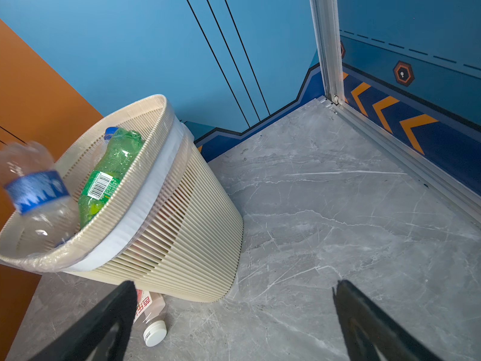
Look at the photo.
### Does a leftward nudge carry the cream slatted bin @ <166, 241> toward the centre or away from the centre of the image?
Away from the centre

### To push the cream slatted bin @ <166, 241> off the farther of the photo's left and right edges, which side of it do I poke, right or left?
Left

